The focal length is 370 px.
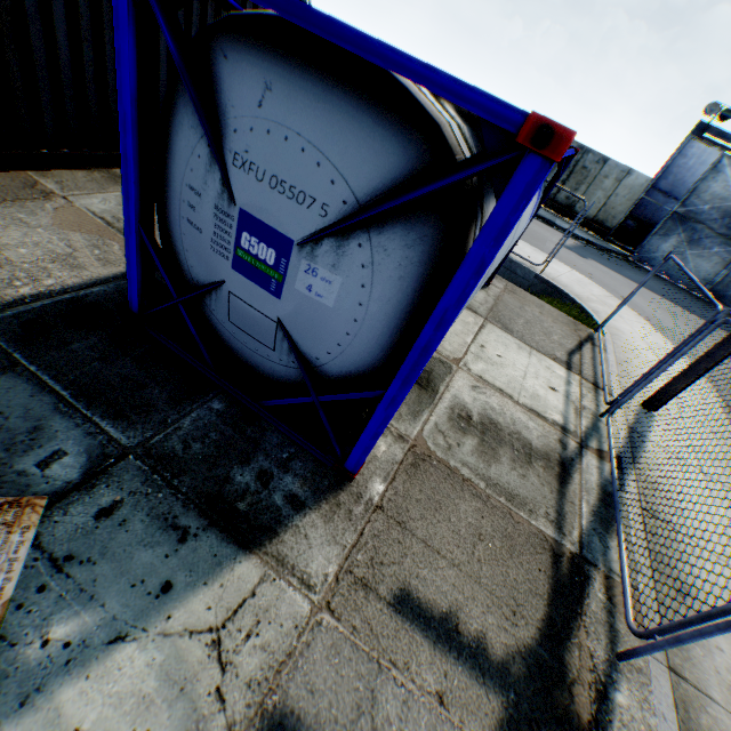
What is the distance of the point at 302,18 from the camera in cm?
191

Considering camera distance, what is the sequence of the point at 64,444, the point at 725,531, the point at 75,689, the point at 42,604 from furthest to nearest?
the point at 725,531 → the point at 64,444 → the point at 42,604 → the point at 75,689

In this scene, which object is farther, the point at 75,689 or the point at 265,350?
the point at 265,350

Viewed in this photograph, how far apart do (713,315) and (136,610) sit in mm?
6960

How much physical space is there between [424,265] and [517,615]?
9.89ft

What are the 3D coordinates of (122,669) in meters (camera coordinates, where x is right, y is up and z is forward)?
(-1.37, -1.71, 2.06)

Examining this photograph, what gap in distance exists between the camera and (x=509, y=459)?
4.50 meters

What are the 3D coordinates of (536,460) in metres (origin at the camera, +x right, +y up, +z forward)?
(2.18, -1.22, 4.67)

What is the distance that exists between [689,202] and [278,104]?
24.6 metres

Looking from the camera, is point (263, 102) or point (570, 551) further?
point (570, 551)

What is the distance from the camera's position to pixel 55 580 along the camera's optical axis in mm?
2225

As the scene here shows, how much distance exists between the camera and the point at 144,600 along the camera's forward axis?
7.57ft

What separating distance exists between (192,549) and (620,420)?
6665 millimetres

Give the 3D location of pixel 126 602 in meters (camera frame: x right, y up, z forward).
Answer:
(-1.49, -1.47, 2.27)

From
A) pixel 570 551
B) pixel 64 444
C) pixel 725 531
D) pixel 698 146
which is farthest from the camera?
pixel 698 146

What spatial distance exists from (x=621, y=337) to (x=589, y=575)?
7.80 metres

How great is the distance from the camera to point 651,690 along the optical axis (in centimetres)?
306

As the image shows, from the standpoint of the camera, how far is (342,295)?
2613 millimetres

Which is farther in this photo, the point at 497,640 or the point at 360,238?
the point at 497,640

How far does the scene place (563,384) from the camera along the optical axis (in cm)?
644

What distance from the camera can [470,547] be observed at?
11.2 feet

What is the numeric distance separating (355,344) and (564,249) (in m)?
16.6

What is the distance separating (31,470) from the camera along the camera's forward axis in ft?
8.53
